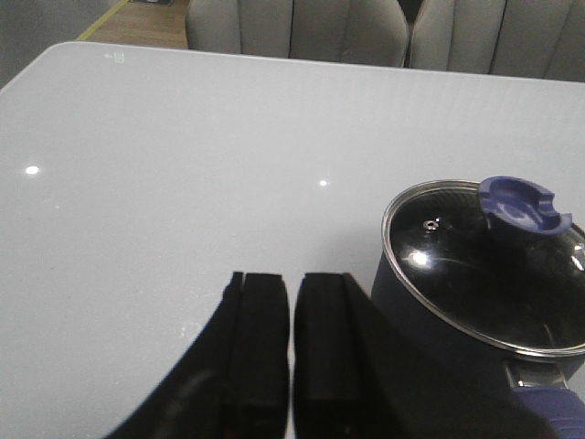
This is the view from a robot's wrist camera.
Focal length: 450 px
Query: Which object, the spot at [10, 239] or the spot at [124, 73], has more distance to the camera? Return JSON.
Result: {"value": "spot at [124, 73]"}
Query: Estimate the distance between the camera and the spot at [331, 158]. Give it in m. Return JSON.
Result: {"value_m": 0.579}
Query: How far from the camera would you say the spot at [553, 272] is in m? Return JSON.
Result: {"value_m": 0.306}
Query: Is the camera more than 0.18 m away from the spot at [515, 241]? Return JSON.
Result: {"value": true}
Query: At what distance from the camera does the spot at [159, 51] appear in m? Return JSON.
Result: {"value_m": 0.797}
